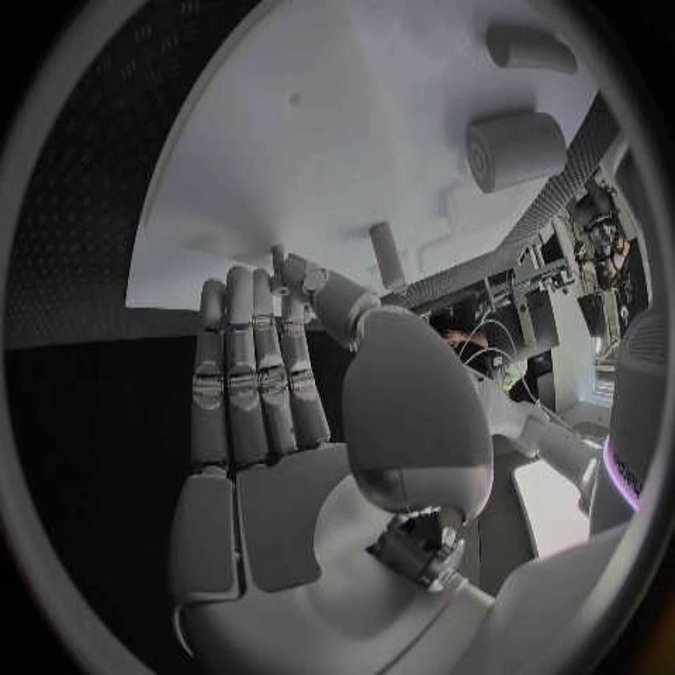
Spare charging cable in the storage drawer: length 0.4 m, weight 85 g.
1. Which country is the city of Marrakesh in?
Morocco
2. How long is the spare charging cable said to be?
0.4 m
3. what is distance of point (290, 208) to the camera
In millimetres, please.
98 mm from the camera.
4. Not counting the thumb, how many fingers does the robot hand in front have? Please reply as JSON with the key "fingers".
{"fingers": 4}
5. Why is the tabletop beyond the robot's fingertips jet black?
It isn't black; it's whitish.
6. Estimate how far from the lens the small peg seen at (384, 256) is. In millimetres, please.
It's about 119 mm away.
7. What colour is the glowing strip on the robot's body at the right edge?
The glowing strip is purple.
